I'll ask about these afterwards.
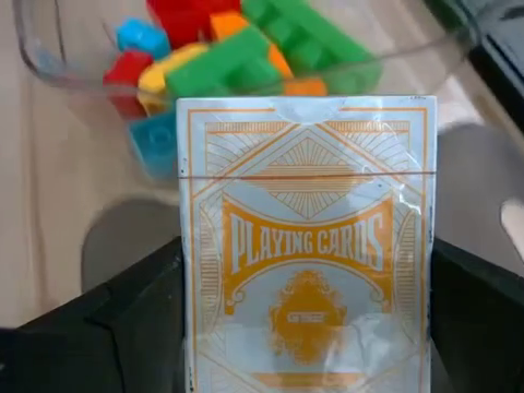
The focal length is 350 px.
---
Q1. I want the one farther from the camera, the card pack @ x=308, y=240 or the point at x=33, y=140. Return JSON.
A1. {"value": "point at x=33, y=140"}

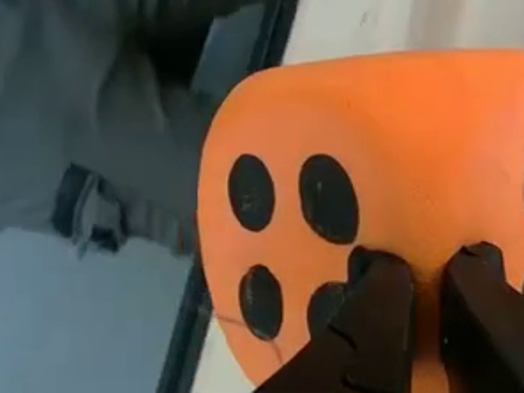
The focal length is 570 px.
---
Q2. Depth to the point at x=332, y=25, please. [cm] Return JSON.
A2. {"value_cm": 32.7}

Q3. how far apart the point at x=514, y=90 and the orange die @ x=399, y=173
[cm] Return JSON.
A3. {"value_cm": 3.1}

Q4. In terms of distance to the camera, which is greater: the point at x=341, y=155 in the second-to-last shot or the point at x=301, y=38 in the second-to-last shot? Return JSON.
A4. {"value": "point at x=301, y=38 in the second-to-last shot"}

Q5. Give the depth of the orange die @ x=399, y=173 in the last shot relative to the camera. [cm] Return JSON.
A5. {"value_cm": 10.0}

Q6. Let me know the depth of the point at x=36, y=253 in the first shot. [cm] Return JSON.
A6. {"value_cm": 21.9}

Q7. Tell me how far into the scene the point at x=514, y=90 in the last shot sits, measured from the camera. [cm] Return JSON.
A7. {"value_cm": 10.7}

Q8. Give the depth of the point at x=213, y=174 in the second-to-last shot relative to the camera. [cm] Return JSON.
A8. {"value_cm": 9.1}

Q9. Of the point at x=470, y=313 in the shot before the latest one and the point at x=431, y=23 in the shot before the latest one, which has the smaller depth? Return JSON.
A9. {"value": "point at x=470, y=313 in the shot before the latest one"}

